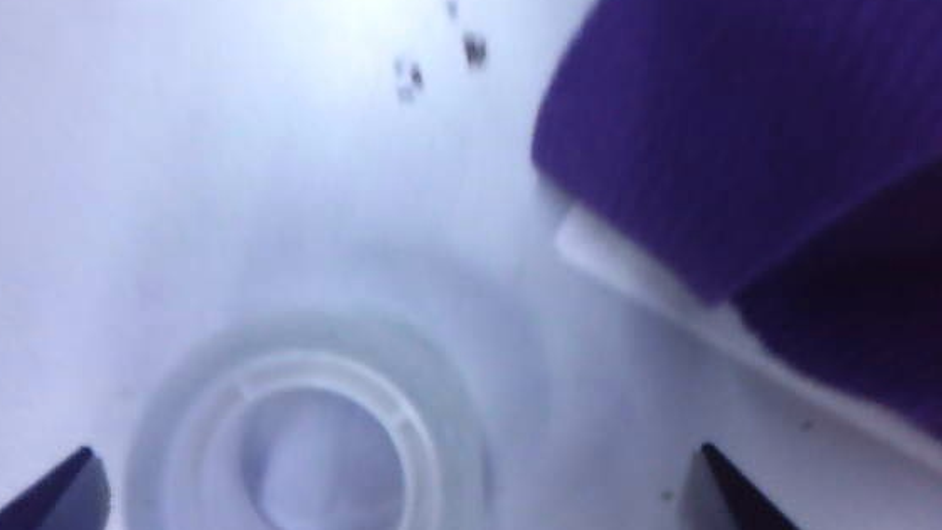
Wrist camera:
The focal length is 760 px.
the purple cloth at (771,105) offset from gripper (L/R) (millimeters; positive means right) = 36
